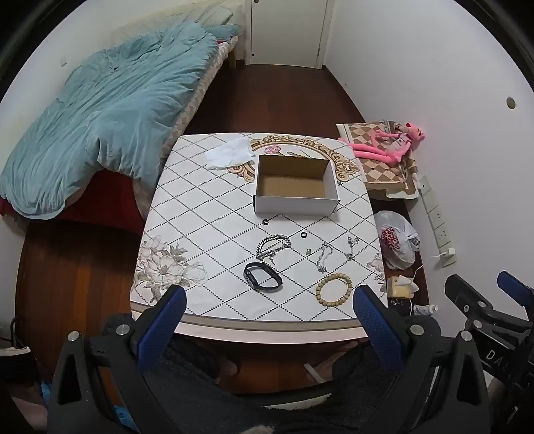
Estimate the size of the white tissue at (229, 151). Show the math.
Physical size ~ 13.5 cm
Opposite edges: (203, 157), (251, 146)
Size in pixels = sqrt((251 - 203)**2 + (157 - 146)**2) = 49 px
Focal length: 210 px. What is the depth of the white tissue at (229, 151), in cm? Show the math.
Depth = focal length * physical size / size in pixels = 210 * 13.5 / 49 = 57.9 cm
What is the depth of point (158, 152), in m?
0.48
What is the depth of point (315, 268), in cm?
40.9
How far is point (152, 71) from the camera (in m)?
0.61
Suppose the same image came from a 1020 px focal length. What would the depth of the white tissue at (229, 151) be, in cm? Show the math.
Depth = focal length * physical size / size in pixels = 1020 * 13.5 / 49 = 281.0 cm
